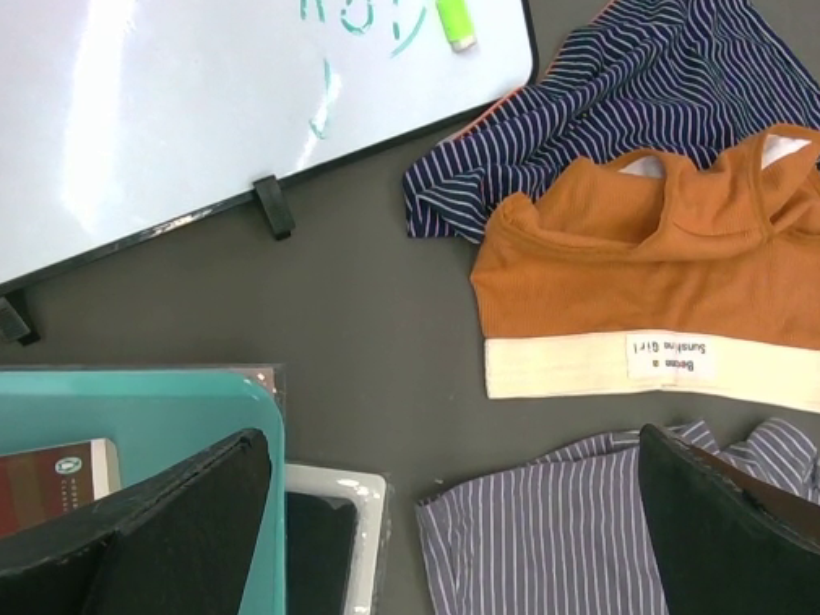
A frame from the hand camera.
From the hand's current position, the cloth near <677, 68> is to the right.
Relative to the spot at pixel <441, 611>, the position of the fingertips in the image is higher.
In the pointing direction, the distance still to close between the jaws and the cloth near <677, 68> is 37cm.
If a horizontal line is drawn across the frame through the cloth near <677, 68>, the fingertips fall below it.
